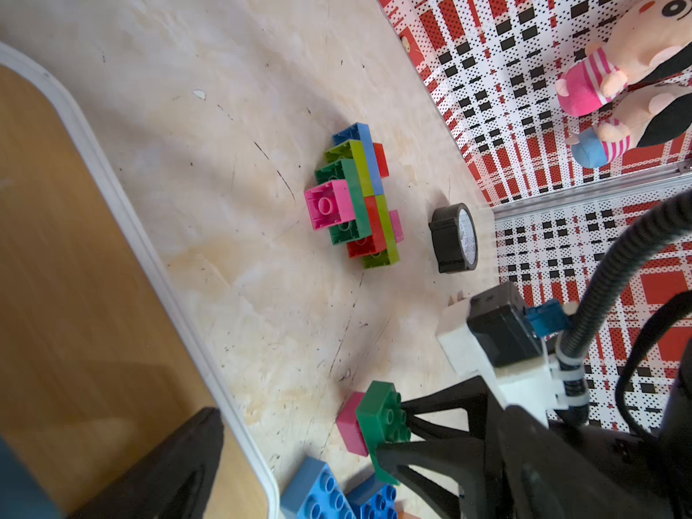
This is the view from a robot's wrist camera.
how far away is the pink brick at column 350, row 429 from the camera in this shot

23 centimetres

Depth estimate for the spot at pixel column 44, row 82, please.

9 centimetres

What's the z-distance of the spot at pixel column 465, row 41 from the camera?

51 centimetres

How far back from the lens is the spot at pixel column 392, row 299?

33 centimetres

